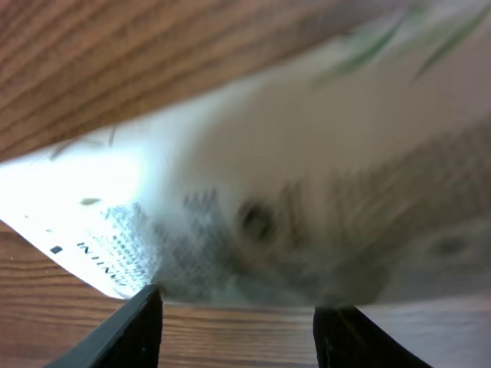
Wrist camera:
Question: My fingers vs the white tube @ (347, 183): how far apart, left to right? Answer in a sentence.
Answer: Centering the tool tip on the white tube @ (347, 183) calls for a sideways translation of 0.033 meters right.

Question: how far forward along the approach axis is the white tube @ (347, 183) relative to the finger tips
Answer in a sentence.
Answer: Counting only the direction the gripper points, the white tube @ (347, 183) is ahead of the jaw tips by 0.018 meters.

